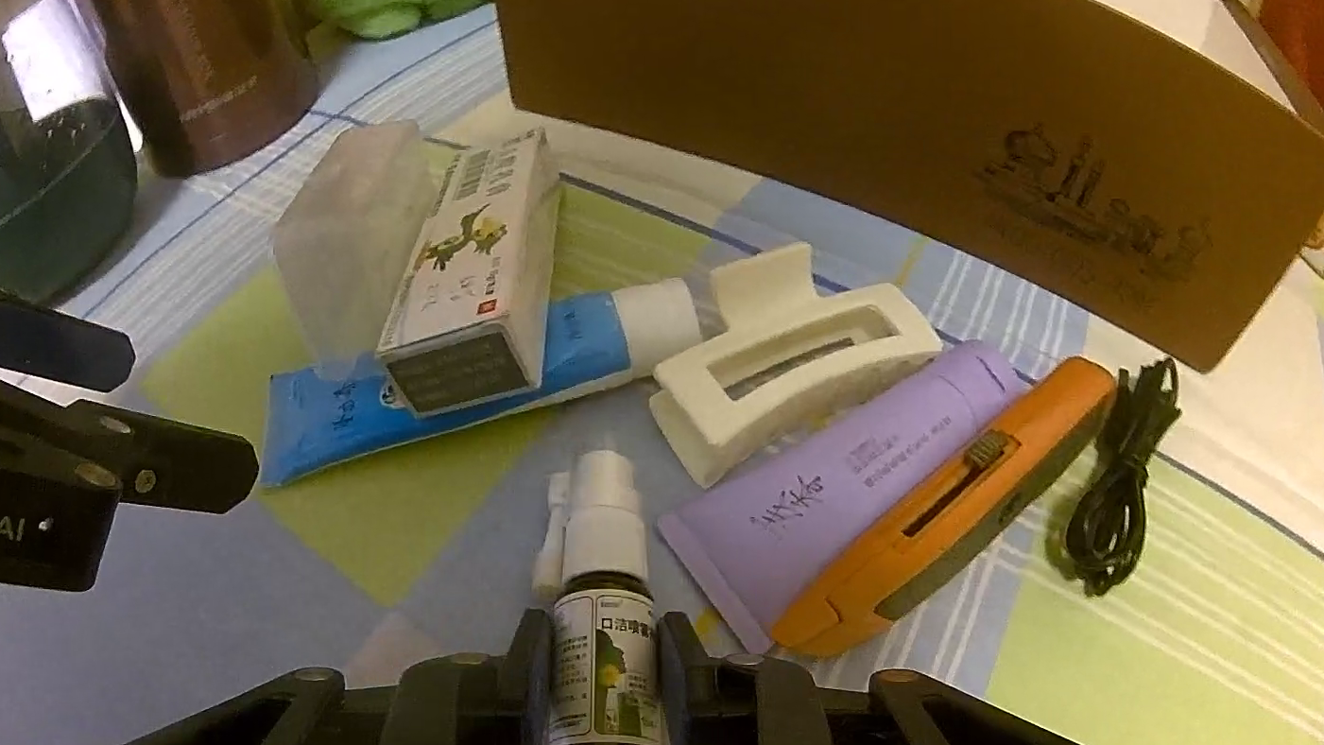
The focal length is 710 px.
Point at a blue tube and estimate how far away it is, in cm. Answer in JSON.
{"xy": [324, 422], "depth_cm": 20.7}
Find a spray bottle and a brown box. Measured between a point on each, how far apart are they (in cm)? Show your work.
Spray bottle: pixel (593, 563), depth ≈ 14.2 cm
Brown box: pixel (938, 50), depth ≈ 18.4 cm
Difference in the image plane ≈ 19.1 cm
Depth difference = 18.4 - 14.2 = 4.2 cm
Distance = √(difference in the image plane² + depth difference²) = √(19.1² + 4.2²) = 19.6 cm
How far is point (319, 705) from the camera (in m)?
0.080
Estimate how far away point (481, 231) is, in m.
0.199
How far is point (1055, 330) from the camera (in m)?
0.221
